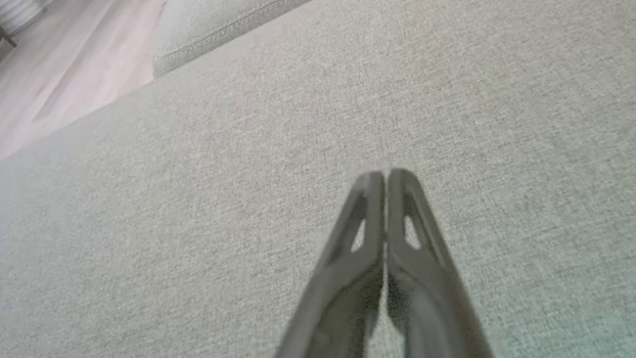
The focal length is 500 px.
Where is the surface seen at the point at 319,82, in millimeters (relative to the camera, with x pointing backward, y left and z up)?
(-289, -1, 56)

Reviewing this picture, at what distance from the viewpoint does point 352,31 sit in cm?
31.8

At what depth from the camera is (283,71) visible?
32.3cm

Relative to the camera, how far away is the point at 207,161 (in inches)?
11.36

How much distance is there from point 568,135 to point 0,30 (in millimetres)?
3345

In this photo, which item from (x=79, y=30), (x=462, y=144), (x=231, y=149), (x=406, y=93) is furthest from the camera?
(x=79, y=30)

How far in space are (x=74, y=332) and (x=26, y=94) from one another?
2191 millimetres

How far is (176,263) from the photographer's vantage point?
24.4 cm

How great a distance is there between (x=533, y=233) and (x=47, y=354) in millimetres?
222

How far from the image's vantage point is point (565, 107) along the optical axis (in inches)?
7.59

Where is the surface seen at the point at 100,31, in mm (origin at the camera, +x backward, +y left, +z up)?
(-2250, 928, 639)

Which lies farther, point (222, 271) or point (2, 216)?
point (2, 216)

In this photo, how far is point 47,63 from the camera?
90.53 inches

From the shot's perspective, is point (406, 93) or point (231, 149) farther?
point (231, 149)

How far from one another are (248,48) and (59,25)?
2.801 meters

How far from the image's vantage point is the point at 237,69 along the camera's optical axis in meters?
0.363

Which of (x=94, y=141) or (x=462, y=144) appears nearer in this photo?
(x=462, y=144)

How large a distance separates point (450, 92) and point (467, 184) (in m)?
0.057

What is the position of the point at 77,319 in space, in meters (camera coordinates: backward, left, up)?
(-0.254, 0.112, -0.065)

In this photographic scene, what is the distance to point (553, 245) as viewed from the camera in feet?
0.530

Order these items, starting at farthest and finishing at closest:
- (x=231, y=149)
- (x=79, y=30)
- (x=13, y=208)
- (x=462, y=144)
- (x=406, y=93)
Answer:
1. (x=79, y=30)
2. (x=13, y=208)
3. (x=231, y=149)
4. (x=406, y=93)
5. (x=462, y=144)

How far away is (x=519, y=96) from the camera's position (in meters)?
0.208

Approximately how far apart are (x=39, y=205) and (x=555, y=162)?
329 millimetres
